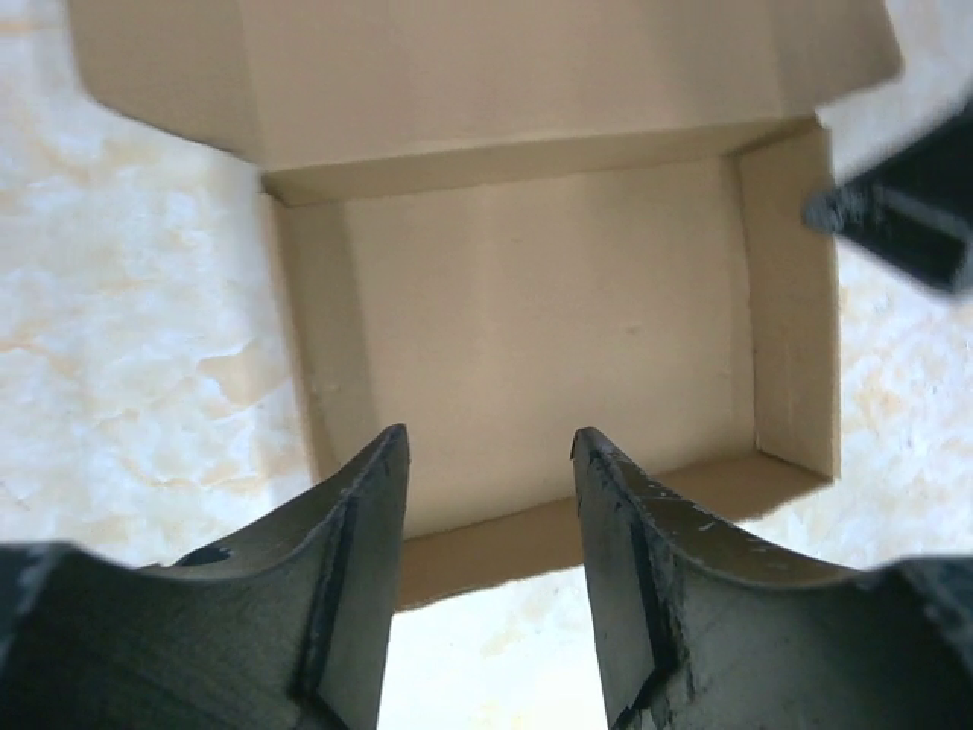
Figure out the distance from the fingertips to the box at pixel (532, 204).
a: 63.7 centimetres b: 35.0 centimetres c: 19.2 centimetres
c
